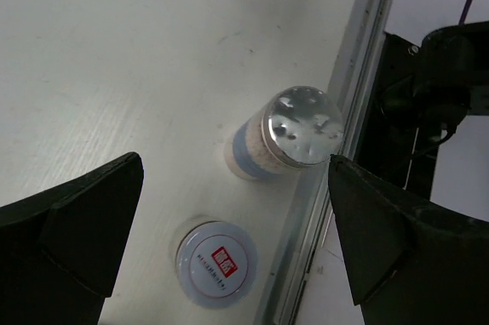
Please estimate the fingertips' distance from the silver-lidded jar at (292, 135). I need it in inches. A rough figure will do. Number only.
3

